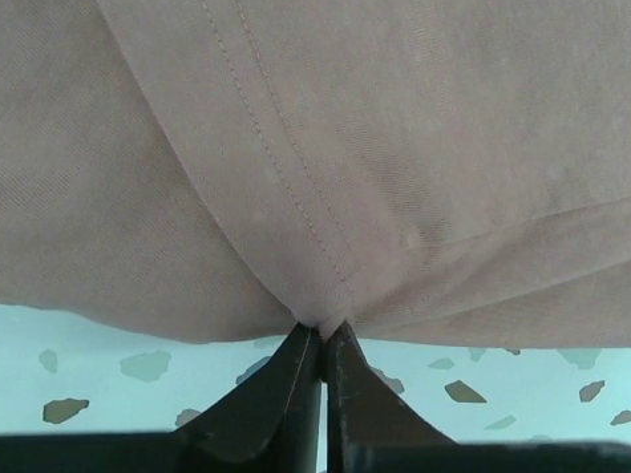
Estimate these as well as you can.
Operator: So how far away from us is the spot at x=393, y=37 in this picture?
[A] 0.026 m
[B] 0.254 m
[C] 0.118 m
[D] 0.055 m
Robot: [C] 0.118 m
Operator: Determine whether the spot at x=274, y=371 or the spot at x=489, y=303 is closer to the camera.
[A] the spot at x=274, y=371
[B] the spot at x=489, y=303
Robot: [A] the spot at x=274, y=371
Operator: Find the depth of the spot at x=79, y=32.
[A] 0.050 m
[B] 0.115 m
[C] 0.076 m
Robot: [B] 0.115 m
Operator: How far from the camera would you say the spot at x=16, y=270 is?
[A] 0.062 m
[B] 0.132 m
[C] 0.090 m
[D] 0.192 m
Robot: [B] 0.132 m
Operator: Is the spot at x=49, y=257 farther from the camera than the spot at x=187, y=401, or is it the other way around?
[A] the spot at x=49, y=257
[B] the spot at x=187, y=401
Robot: [B] the spot at x=187, y=401
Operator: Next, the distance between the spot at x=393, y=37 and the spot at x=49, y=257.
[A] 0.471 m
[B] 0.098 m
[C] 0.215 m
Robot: [B] 0.098 m
